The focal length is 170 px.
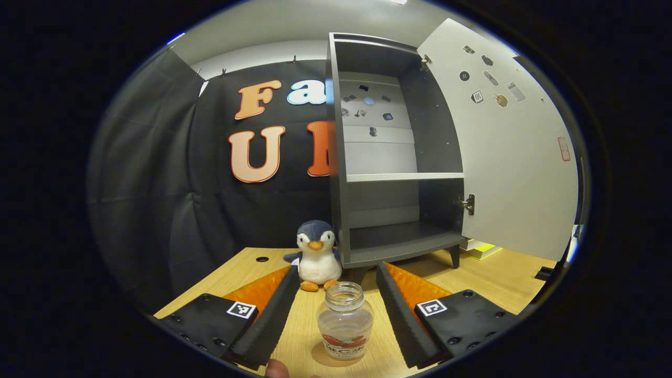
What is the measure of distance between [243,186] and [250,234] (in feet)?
0.966

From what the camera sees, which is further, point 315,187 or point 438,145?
point 315,187

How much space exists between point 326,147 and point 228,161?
0.551 metres

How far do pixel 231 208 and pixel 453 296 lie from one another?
3.157ft

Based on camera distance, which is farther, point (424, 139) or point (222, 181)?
point (222, 181)

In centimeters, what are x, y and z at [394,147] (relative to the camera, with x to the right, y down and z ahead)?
(25.5, -21.0, 65.6)

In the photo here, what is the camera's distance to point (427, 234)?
0.452m

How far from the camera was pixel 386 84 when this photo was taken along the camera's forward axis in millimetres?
677

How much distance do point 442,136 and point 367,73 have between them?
57.5 centimetres

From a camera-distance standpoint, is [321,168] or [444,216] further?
[321,168]

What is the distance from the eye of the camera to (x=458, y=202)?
1.334ft

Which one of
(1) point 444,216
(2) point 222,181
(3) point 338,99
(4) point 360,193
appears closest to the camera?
(3) point 338,99

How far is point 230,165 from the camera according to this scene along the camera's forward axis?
0.786 m

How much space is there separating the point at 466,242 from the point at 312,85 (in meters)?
1.219

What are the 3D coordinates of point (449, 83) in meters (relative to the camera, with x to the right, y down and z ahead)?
(0.368, -0.391, 0.332)

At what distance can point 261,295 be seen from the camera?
0.285 feet

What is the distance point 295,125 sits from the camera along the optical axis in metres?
0.818

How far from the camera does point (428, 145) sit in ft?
1.845

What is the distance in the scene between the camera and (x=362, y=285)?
42.9cm

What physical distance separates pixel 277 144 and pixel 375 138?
0.485m

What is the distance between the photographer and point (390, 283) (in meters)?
0.106

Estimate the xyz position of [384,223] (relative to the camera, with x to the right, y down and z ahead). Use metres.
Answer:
(0.200, 0.146, 0.637)

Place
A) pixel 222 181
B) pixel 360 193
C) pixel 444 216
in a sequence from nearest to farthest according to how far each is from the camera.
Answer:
pixel 444 216
pixel 360 193
pixel 222 181
